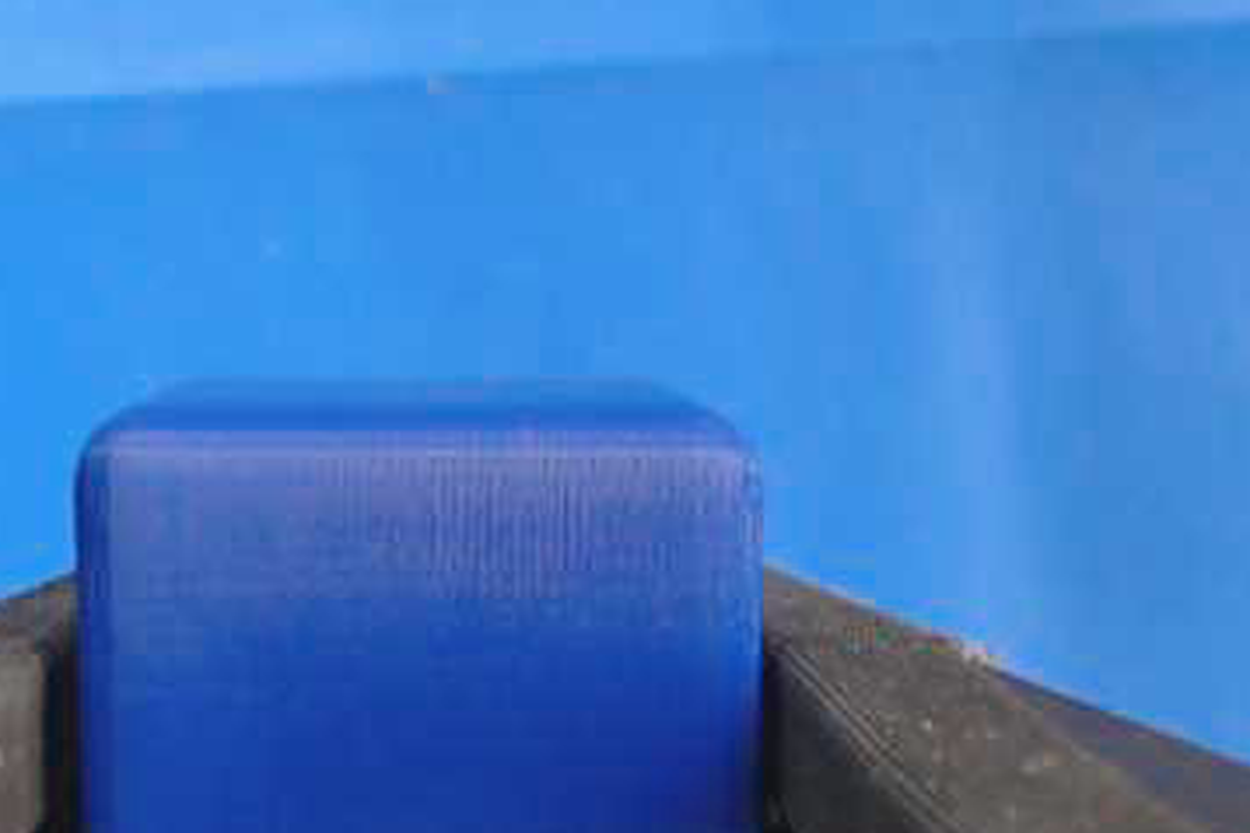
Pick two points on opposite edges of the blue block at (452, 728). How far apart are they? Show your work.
Physical size ≈ 4.0 cm
Endpoints: (78, 728), (761, 728)
Apparent size = 761 - 78 = 683 px
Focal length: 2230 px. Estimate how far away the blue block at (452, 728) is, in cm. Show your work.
Depth = focal length * physical size / apparent size = 2230 * 4.0 / 683 = 13.1 cm
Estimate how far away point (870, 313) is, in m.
0.392
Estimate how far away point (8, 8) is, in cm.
39.2
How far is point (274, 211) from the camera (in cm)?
39.3
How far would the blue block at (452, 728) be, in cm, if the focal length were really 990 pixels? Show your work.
Depth = focal length * physical size / apparent size = 990 * 4.0 / 683 = 5.8 cm
